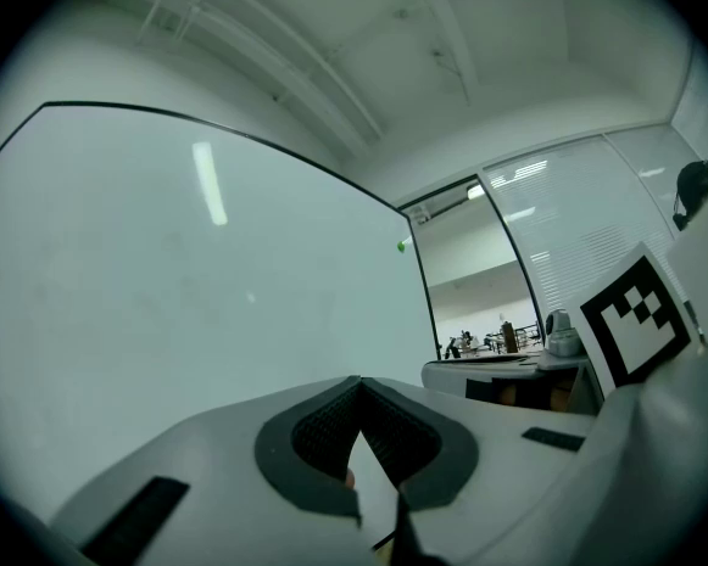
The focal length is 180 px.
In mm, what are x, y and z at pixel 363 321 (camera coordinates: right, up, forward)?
(19, -76, 350)

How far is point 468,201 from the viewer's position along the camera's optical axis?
9.809 feet

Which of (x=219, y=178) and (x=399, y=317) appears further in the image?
(x=399, y=317)

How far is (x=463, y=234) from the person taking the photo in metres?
3.00

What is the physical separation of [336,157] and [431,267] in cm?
241.6

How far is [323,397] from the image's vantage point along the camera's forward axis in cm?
7.8

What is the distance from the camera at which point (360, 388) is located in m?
0.10

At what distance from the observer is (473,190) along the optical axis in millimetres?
2240

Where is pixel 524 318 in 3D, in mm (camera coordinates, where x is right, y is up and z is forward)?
(3230, -651, 2687)

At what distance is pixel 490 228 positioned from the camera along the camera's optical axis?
107.04 inches

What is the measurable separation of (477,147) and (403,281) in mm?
1564

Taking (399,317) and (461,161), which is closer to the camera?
(399,317)

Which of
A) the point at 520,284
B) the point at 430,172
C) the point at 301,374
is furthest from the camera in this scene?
the point at 520,284

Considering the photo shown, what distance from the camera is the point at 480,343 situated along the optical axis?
10.172 ft

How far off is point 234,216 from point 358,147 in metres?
2.13

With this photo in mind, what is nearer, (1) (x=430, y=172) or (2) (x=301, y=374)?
(2) (x=301, y=374)

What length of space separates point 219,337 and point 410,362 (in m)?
0.38

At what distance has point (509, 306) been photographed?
288.5cm

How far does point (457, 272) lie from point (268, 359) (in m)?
3.37

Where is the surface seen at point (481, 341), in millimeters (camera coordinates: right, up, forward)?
(2530, -1150, 3094)

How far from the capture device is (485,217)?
278.9cm

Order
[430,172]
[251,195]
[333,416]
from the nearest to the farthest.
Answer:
1. [333,416]
2. [251,195]
3. [430,172]

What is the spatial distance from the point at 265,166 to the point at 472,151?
1655 millimetres
